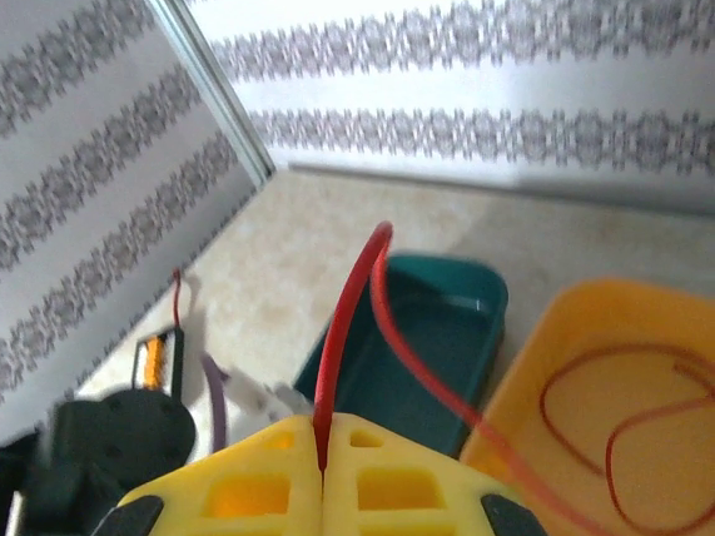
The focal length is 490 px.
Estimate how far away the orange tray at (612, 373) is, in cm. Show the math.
True size ~ 19.2 cm
Edge pixels: (600, 281), (600, 521)
Size in pixels = 521 - 281 = 240 px
Depth = focal length * true size / size in pixels = 490 * 19.2 / 240 = 39.2 cm
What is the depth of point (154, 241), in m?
0.828
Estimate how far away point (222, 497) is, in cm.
7.0
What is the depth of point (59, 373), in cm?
74.8
